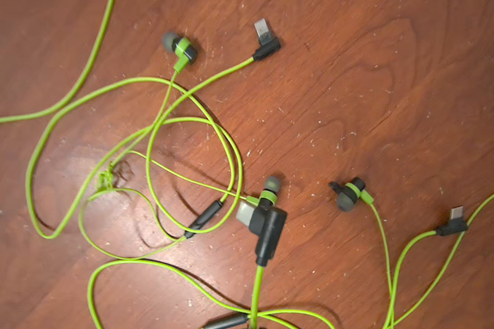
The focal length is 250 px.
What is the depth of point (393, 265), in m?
0.183
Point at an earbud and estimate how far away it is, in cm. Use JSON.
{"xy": [352, 191], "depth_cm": 16.6}
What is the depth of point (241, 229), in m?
0.187
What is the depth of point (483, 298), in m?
0.182
